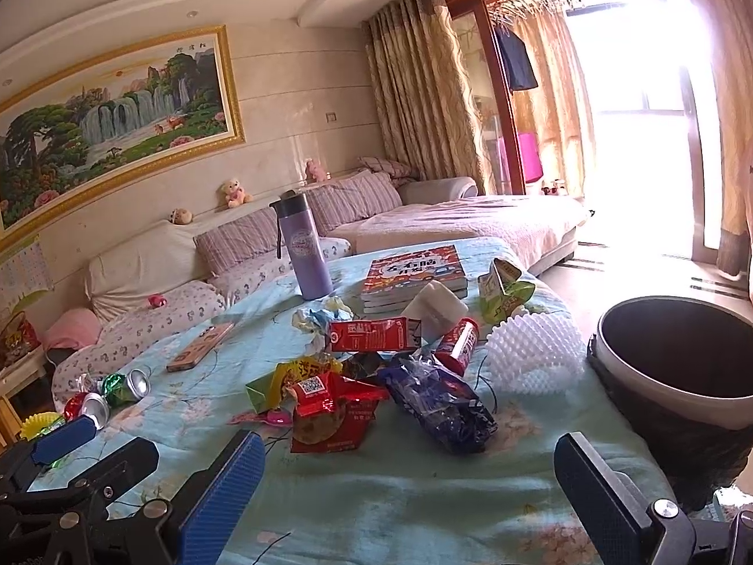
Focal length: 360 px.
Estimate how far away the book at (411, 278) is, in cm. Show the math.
True size ≈ 15.5 cm
Endpoints: (361, 289), (462, 269)
Size in pixels = √((462 − 361)² + (289 − 269)²) = 103 px
Depth = focal length × true size ÷ size in pixels = 360 × 15.5 ÷ 103 = 54.2 cm
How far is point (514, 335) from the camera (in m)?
0.282
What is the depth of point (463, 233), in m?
1.421
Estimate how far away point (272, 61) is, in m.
1.957
